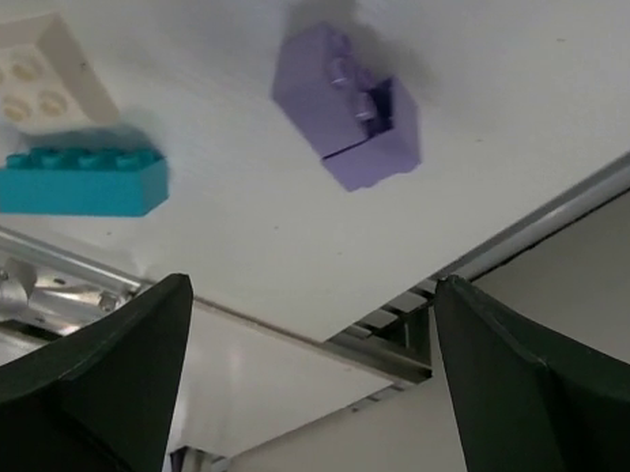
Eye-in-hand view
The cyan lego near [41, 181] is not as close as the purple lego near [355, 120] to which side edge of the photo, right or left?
right

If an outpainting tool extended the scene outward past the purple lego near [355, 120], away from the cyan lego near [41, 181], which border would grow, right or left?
right

